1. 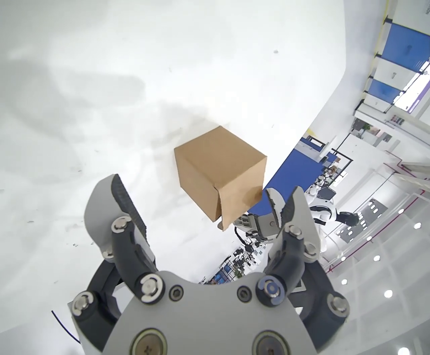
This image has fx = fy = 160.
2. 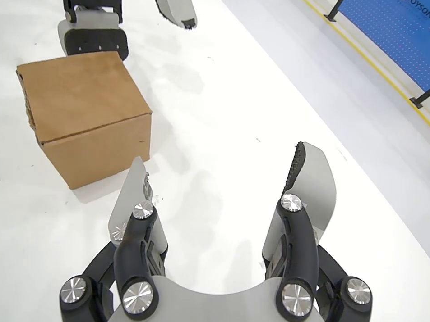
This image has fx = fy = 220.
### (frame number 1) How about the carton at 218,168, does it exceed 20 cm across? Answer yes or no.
no

